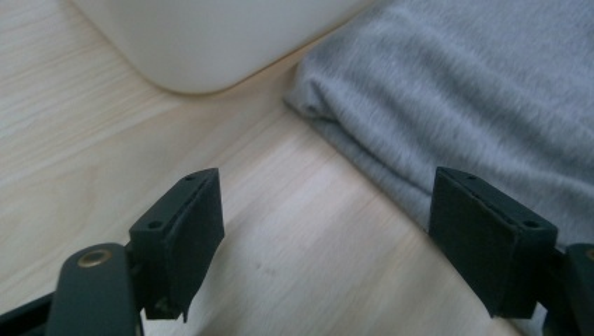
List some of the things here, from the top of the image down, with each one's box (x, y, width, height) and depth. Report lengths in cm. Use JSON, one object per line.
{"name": "gray folded cloth", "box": [286, 0, 308, 248], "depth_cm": 11.9}
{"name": "white plastic container", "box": [73, 0, 298, 94], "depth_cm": 11.7}

